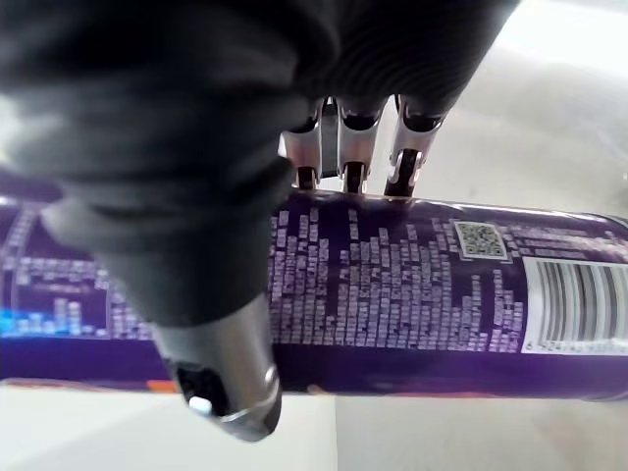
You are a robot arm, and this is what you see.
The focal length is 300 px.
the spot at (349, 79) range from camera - 6 cm.
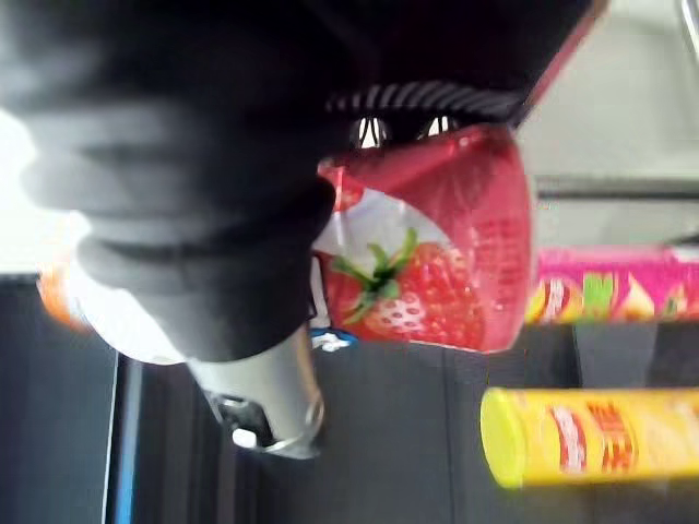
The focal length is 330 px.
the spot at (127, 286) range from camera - 6 cm.
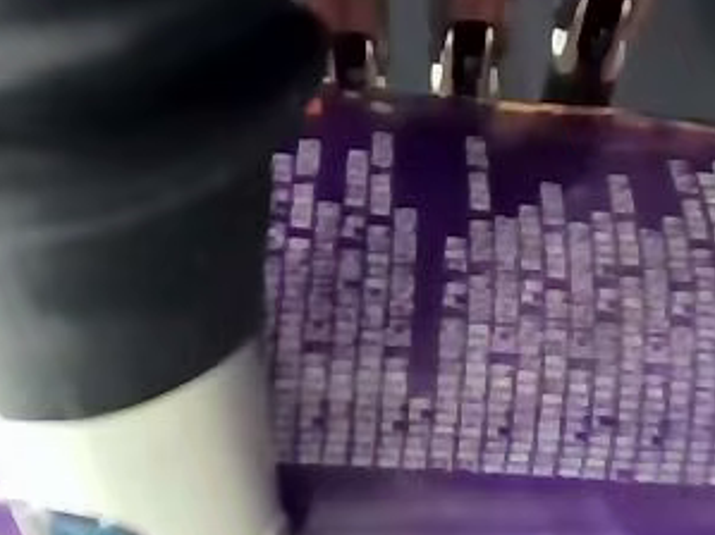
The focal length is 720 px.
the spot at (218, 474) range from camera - 7 cm.
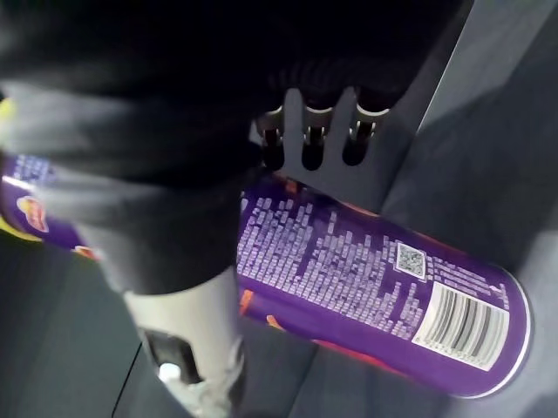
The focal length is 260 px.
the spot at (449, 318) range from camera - 11 cm.
